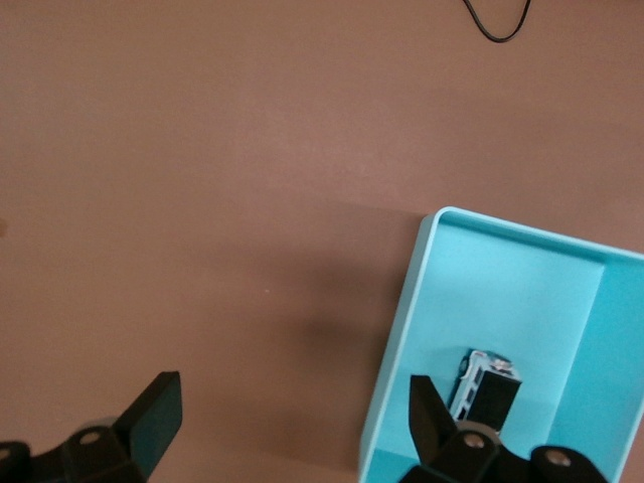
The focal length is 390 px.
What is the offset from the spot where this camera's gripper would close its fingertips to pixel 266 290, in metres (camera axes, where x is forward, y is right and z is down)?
(0.311, -0.060, -0.002)

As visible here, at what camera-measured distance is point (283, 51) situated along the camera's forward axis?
445mm

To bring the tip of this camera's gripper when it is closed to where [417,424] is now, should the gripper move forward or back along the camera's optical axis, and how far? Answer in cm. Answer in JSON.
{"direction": "back", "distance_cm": 2.9}

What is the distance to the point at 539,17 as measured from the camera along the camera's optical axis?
429 mm

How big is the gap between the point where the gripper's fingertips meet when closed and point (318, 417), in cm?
36.1

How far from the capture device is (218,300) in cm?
47.9

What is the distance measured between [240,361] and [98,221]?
24.7 centimetres

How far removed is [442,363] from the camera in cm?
47.2

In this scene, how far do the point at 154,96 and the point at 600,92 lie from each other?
51.2 centimetres

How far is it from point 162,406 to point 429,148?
398 mm

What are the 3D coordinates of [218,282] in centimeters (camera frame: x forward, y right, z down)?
(47.7, -12.9, 4.8)

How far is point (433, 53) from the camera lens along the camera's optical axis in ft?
1.436

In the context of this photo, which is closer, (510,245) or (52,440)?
(510,245)

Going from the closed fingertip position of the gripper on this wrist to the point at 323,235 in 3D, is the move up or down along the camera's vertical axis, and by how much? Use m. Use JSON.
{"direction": "up", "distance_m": 0.068}

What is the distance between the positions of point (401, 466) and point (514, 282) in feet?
0.851

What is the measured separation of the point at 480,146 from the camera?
1.462ft

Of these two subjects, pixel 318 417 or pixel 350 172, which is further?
pixel 318 417

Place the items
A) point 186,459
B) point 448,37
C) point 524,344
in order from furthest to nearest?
point 186,459
point 524,344
point 448,37

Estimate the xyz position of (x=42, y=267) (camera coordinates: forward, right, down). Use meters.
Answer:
(0.485, -0.354, 0.030)

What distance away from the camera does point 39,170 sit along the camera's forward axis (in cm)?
47.3

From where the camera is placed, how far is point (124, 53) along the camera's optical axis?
1.488 feet

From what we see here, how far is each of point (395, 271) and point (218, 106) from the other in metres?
0.285

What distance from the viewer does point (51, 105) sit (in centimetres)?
46.4

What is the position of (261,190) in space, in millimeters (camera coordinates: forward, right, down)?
(463, -75, -62)

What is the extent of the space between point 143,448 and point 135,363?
0.427m

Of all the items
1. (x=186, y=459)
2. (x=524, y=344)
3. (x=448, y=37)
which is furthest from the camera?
(x=186, y=459)
